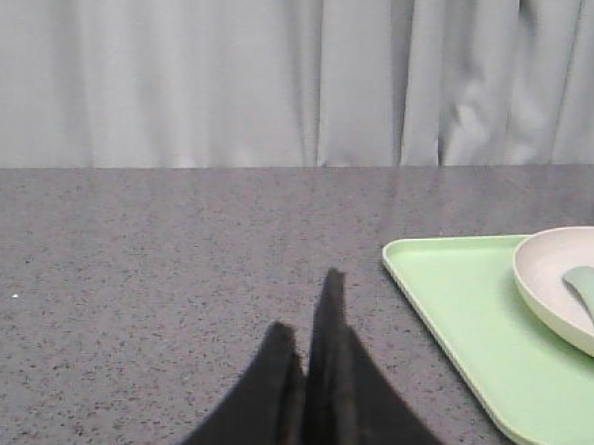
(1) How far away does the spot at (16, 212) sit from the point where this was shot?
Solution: around 0.632 m
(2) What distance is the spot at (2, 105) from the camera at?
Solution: around 0.708 m
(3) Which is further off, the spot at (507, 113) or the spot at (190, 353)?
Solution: the spot at (507, 113)
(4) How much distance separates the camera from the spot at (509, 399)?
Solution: around 0.413 m
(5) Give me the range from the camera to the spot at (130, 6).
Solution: around 0.696 m
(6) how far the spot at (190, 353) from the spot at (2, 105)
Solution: around 0.412 m
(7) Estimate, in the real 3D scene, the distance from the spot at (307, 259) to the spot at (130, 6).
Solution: around 0.334 m
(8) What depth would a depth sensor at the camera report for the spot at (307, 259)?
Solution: around 0.579 m
